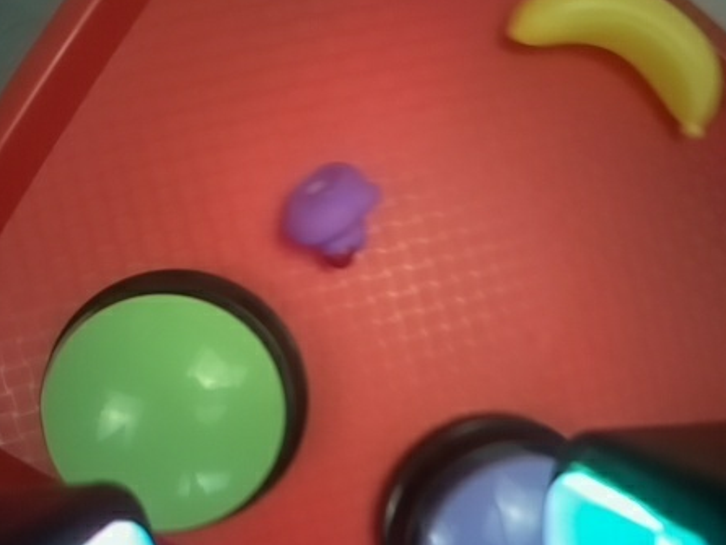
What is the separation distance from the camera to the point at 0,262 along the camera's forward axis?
0.18 m

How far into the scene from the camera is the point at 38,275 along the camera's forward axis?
0.18 meters

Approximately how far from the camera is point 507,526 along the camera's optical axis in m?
0.16

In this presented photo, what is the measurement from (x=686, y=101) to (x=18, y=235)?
0.825 feet

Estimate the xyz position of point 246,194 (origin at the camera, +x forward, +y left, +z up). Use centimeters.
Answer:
(19.2, 4.1, 2.8)

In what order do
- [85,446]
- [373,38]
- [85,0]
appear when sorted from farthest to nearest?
[373,38], [85,0], [85,446]

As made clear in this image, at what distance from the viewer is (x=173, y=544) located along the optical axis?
178mm

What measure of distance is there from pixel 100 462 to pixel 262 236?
0.295 ft

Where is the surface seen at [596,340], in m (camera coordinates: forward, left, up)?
(0.209, -0.092, -0.027)

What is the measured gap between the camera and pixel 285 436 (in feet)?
0.52

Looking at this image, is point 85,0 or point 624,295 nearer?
point 85,0

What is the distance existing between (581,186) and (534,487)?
0.385 feet

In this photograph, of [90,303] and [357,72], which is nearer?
[90,303]

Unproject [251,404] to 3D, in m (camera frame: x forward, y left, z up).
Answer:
(0.154, 0.033, -0.038)

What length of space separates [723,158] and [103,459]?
0.860 ft

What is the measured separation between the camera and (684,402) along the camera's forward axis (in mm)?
214

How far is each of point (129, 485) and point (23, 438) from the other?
57 millimetres

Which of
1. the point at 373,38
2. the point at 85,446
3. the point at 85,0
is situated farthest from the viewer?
the point at 373,38

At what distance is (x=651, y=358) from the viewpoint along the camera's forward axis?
0.21 metres

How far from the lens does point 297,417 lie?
0.549 ft

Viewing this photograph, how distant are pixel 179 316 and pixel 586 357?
15.3 centimetres

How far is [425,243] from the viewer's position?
0.20m

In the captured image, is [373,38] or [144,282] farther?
[373,38]
